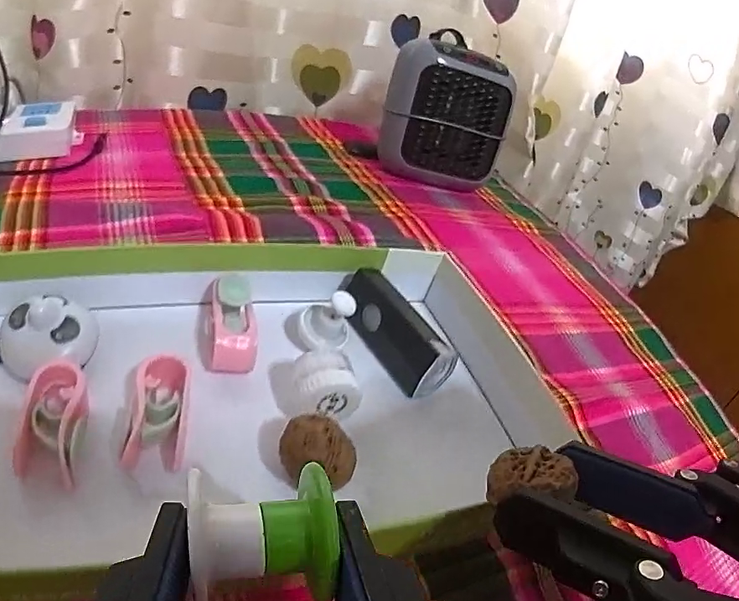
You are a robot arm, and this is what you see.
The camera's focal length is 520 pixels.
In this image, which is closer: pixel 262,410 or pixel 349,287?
Pixel 262,410
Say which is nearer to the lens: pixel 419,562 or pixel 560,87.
Pixel 419,562
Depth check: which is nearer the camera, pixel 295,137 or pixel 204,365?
Pixel 204,365
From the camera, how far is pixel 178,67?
46.8 cm
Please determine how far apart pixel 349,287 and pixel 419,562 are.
13.7 cm
